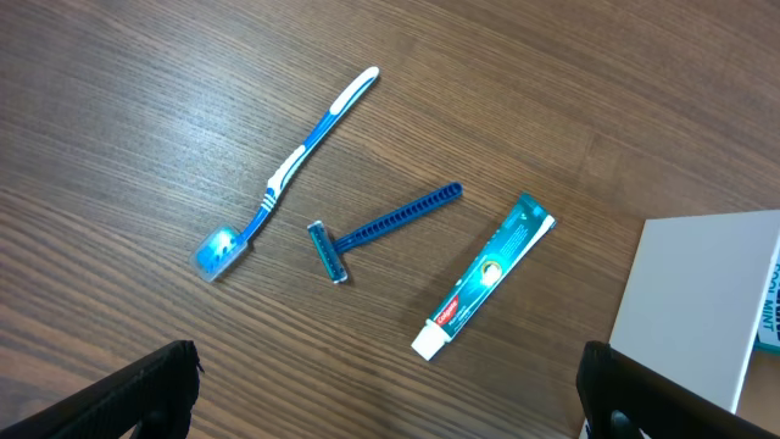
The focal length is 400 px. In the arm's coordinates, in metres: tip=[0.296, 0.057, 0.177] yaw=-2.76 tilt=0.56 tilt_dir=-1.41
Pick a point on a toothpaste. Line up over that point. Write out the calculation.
Toothpaste: pixel (529, 221)
Going straight down, the gripper lands at: (352, 290)
Error right in the picture: about 0.132 m
Error up in the picture: about 0.052 m
Picture right, in the arm's axes = (cos(yaw), sin(yaw)) = (cos(-2.76), sin(-2.76)) = (-0.928, -0.372)
Picture up, in the arm's axes = (-sin(yaw), cos(yaw)) = (0.372, -0.928)
Move = error right * picture right + error up * picture up = 0.132 * (-0.928, -0.372) + 0.052 * (0.372, -0.928) = (-0.103, -0.097) m
Goal = tip + move = (0.296, 0.057) + (-0.103, -0.097) = (0.193, -0.040) m
Length of the move = sqrt((-0.103)^2 + (-0.097)^2) = 0.141 m
Lined up already (within 0.02 m)? 0.141 >= 0.02, so no
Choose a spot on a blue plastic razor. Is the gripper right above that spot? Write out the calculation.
Blue plastic razor: pixel (445, 194)
Going straight down, the gripper lands at: (352, 290)
Error right in the picture: about 0.066 m
Error up in the picture: about 0.070 m
Picture right, in the arm's axes = (cos(yaw), sin(yaw)) = (cos(-2.76), sin(-2.76)) = (-0.928, -0.372)
Picture up, in the arm's axes = (-sin(yaw), cos(yaw)) = (0.372, -0.928)
Move = error right * picture right + error up * picture up = 0.066 * (-0.928, -0.372) + 0.070 * (0.372, -0.928) = (-0.035, -0.090) m
Goal = tip + move = (0.296, 0.057) + (-0.035, -0.090) = (0.261, -0.033) m
Length of the move = sqrt((-0.035)^2 + (-0.090)^2) = 0.097 m
Lined up (within 0.02 m)? 0.097 >= 0.02, so no
